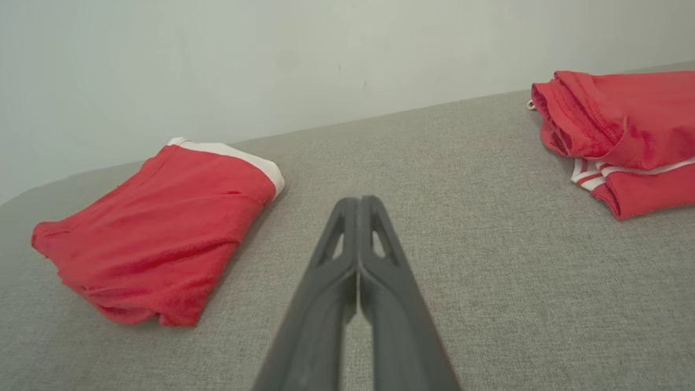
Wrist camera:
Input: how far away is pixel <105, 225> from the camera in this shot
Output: Approx. 28.6cm.
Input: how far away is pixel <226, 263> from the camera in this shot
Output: Approx. 28.1cm.
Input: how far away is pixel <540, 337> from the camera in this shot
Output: Approx. 17.9cm.
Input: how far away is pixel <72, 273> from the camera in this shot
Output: Approx. 25.9cm.
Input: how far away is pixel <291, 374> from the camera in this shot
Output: Approx. 6.2cm.
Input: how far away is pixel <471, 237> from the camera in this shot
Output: Approx. 24.0cm.
